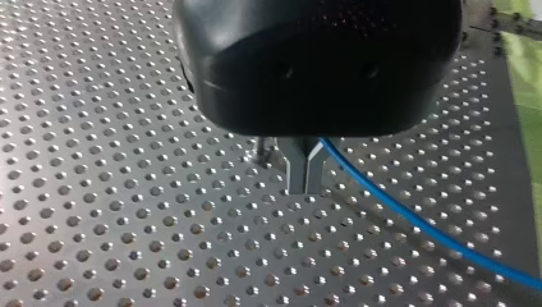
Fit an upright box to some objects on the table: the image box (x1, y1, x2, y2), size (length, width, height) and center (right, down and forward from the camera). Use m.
1. small metal bolt: [251, 137, 270, 164], [0.014, 0.009, 0.019], [-0.008, -0.002, 0.308] m

